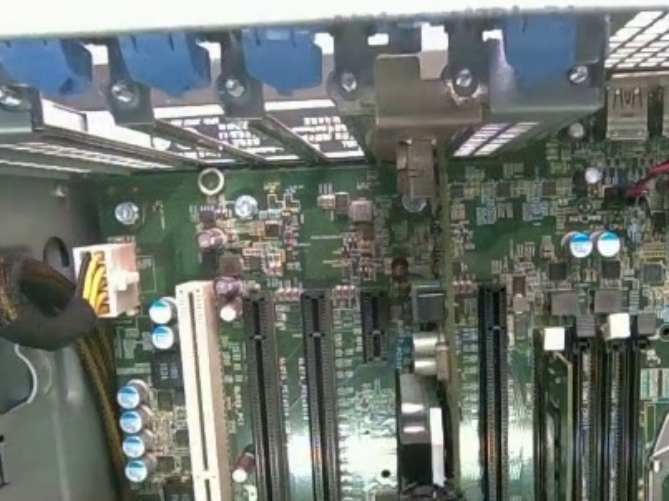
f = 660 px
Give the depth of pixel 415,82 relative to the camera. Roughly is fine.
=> 119 millimeters
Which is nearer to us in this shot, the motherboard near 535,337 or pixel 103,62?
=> pixel 103,62
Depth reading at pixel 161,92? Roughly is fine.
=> 122 millimeters
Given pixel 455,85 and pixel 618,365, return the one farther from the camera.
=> pixel 618,365
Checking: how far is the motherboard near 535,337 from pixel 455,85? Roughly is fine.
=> 132 millimeters
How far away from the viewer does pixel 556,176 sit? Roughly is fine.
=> 221 millimeters
